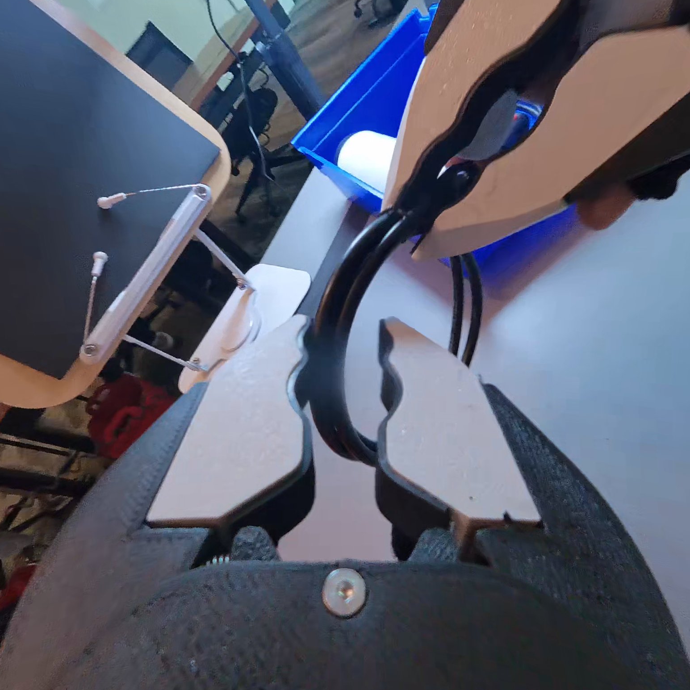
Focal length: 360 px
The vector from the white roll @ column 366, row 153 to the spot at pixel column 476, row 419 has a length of 39 centimetres.
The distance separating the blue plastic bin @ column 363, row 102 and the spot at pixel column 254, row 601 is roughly 54 centimetres.
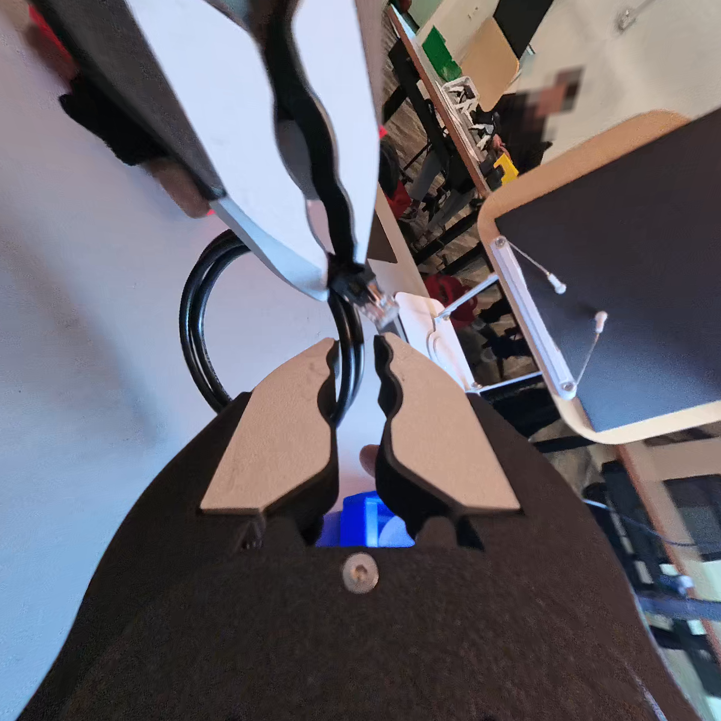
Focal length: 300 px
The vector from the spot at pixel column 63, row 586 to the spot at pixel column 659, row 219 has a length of 58 centimetres.
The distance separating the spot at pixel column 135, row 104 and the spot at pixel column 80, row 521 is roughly 19 centimetres.
